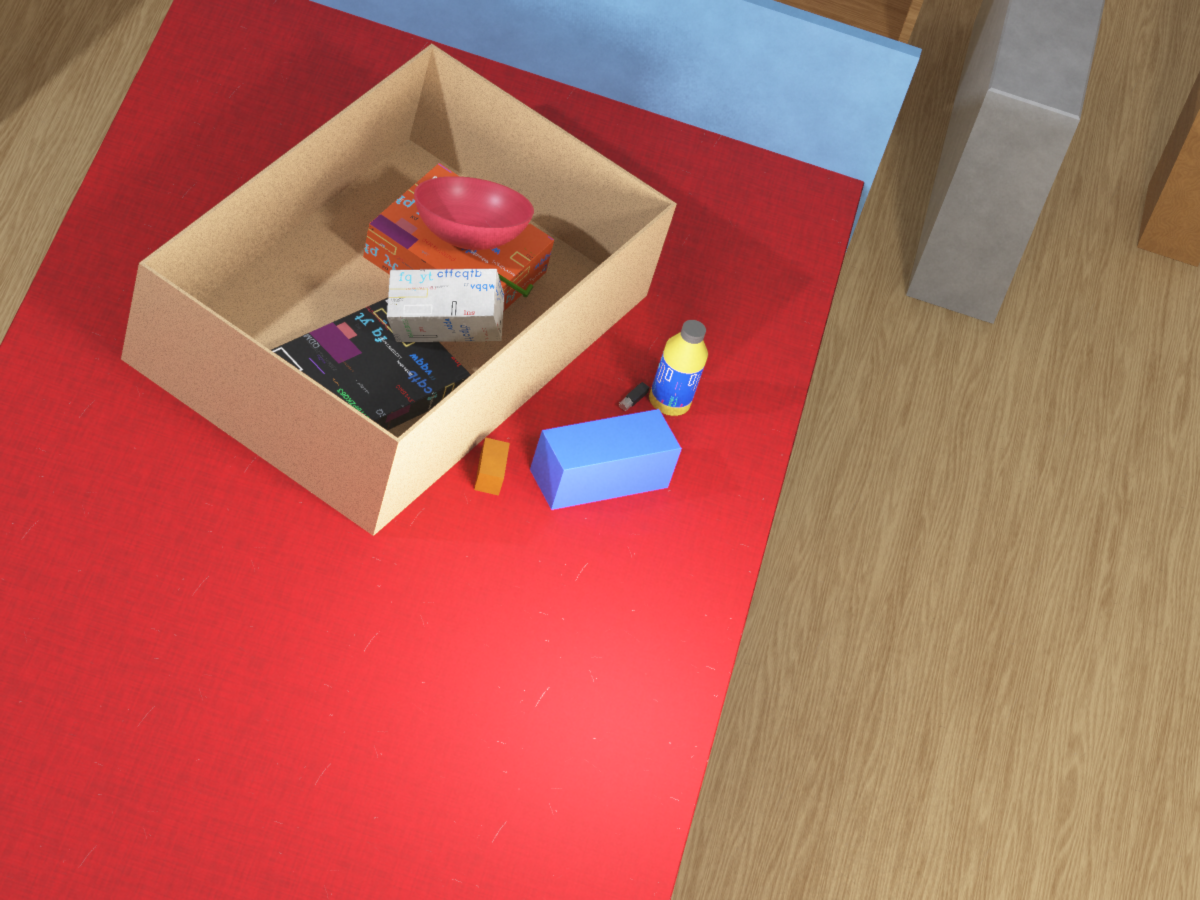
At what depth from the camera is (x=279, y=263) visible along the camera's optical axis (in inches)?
190.62

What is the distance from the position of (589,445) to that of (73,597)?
675 millimetres

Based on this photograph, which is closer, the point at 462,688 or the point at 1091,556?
the point at 462,688

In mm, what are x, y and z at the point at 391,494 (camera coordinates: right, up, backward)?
(-251, -54, -4535)

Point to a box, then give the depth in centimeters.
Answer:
(605,459), 463.5 centimeters

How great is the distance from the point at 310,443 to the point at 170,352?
0.218 meters

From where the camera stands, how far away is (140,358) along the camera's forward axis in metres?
4.648

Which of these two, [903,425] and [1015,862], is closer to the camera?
[1015,862]

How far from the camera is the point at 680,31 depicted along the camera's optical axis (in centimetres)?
509.9

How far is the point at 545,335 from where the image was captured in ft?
15.380

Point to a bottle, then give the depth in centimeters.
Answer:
(680, 370), 475.9 centimeters

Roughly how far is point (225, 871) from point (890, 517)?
6.356 feet

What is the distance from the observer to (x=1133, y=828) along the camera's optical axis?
555.5 centimetres

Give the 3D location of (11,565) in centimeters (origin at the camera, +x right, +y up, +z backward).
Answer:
(-69.0, -13.5, -441.0)

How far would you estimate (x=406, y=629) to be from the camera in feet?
14.693

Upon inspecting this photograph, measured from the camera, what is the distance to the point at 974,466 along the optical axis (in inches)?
235.96

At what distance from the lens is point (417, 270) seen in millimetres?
4700

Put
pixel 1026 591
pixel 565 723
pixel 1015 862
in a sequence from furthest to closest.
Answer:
pixel 1026 591 > pixel 1015 862 > pixel 565 723

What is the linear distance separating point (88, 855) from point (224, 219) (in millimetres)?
908
